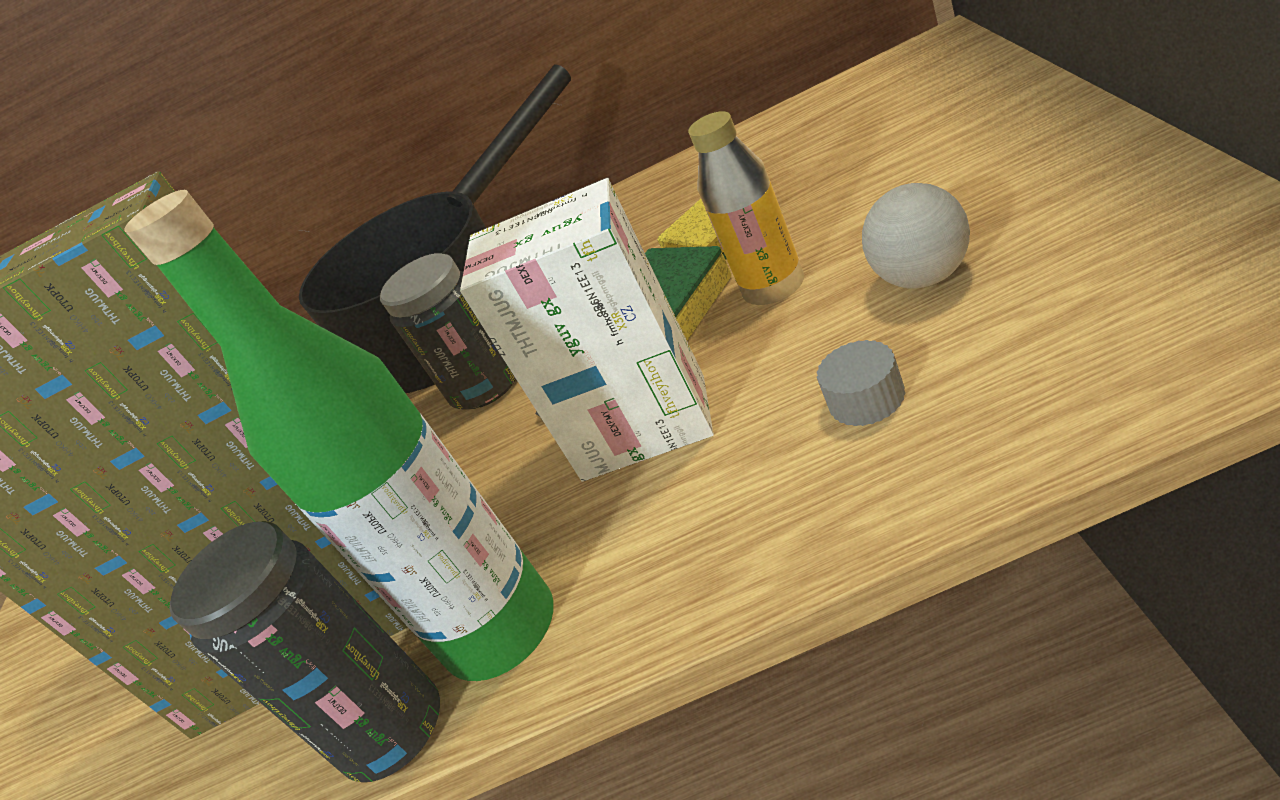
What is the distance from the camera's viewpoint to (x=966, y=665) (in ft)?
4.20

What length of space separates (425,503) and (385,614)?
0.15 m

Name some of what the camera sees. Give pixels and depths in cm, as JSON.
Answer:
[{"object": "box", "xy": [588, 331], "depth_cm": 57.5}, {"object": "ball", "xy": [915, 235], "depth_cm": 61.0}]

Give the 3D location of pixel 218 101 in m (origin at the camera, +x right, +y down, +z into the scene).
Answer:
(-0.418, -0.296, 0.962)

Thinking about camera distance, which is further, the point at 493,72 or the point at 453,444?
the point at 493,72

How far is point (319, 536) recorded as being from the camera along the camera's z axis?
21.98 inches

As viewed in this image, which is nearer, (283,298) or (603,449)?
(603,449)

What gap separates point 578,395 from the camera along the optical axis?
1.981 feet

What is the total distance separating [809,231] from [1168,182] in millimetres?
249

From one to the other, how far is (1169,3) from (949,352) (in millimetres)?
268

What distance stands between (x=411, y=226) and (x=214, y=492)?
1.449 feet

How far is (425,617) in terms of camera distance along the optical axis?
0.52m

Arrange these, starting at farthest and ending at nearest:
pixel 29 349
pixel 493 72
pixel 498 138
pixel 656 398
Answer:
pixel 493 72 → pixel 498 138 → pixel 656 398 → pixel 29 349

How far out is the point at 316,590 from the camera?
18.59 inches

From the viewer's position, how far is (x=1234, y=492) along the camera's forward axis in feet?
2.75

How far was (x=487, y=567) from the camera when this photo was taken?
1.708 feet

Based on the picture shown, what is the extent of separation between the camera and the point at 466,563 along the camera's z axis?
509 millimetres

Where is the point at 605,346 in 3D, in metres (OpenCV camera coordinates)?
(-0.021, -0.032, 0.582)
